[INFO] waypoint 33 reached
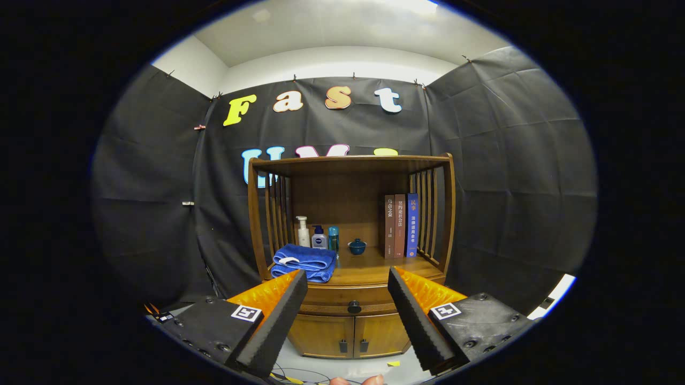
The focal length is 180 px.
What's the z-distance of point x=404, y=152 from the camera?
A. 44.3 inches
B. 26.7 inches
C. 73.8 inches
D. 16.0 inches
A. 44.3 inches
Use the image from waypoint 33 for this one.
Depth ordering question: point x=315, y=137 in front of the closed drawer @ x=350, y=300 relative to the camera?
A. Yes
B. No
B. No
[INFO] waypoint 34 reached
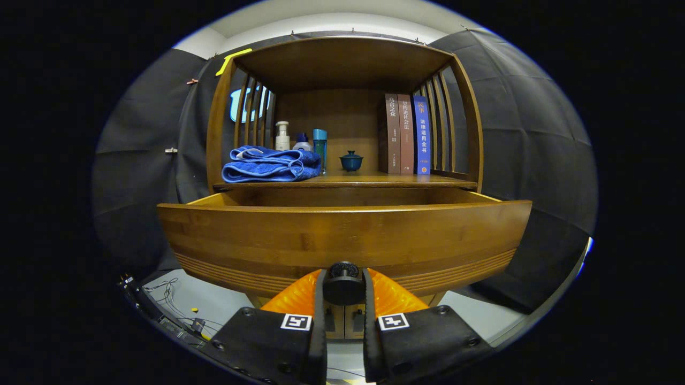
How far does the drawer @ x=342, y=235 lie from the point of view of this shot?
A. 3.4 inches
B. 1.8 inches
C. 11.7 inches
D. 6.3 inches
D. 6.3 inches
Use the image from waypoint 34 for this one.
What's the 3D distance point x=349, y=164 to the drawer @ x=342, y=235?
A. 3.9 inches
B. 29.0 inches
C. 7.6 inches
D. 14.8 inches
D. 14.8 inches
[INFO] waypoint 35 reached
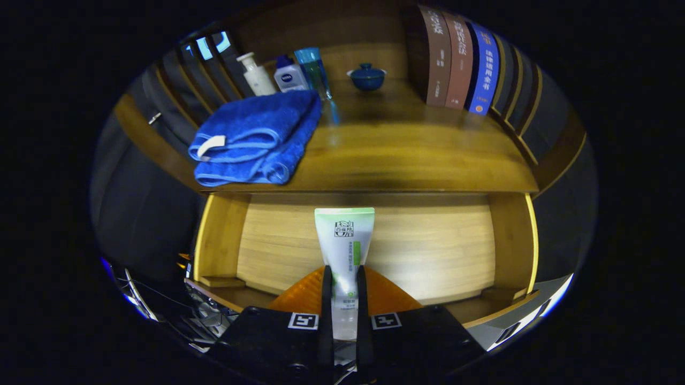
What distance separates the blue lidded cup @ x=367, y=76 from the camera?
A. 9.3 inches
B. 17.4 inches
A. 9.3 inches
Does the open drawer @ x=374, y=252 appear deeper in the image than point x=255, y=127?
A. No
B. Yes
B. Yes
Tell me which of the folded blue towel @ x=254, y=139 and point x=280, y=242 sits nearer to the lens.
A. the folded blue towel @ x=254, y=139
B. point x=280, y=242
A. the folded blue towel @ x=254, y=139
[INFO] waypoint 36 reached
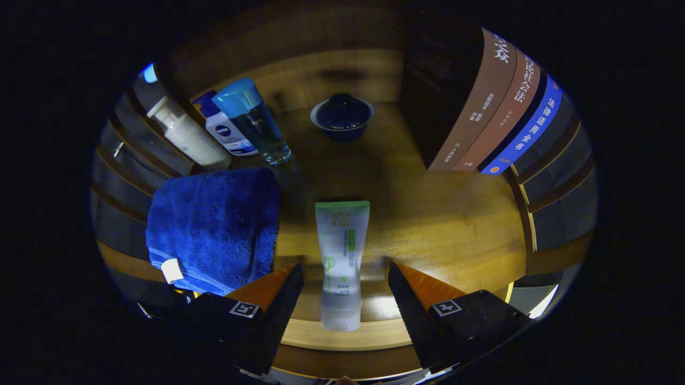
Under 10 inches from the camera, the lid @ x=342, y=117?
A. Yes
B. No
A. Yes
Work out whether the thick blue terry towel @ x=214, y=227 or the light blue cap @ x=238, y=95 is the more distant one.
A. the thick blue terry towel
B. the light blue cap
A. the thick blue terry towel
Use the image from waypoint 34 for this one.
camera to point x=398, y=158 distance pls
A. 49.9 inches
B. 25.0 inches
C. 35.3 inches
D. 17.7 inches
D. 17.7 inches
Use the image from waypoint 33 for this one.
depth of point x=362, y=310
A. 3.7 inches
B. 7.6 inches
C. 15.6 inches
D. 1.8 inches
C. 15.6 inches
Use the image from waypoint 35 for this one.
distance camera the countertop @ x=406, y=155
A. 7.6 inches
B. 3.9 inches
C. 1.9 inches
A. 7.6 inches
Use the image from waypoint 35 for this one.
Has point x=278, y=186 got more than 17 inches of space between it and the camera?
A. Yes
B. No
B. No
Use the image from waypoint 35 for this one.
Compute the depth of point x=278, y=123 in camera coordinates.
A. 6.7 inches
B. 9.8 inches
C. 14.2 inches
A. 6.7 inches
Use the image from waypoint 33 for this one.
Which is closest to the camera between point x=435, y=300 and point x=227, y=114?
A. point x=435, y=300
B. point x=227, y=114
A. point x=435, y=300
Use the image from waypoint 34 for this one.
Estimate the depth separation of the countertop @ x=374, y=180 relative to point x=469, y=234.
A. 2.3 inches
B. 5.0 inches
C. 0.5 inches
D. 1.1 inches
B. 5.0 inches
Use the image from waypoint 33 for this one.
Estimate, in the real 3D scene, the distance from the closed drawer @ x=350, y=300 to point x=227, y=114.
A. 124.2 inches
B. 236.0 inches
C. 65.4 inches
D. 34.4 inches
C. 65.4 inches
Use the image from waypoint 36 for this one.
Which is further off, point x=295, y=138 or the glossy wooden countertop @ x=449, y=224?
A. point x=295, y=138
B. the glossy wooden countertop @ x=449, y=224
A. point x=295, y=138
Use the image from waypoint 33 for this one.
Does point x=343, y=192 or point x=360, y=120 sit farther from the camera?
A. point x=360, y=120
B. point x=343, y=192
A. point x=360, y=120
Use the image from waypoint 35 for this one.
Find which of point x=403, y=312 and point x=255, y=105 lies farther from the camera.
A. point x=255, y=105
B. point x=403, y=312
A. point x=255, y=105
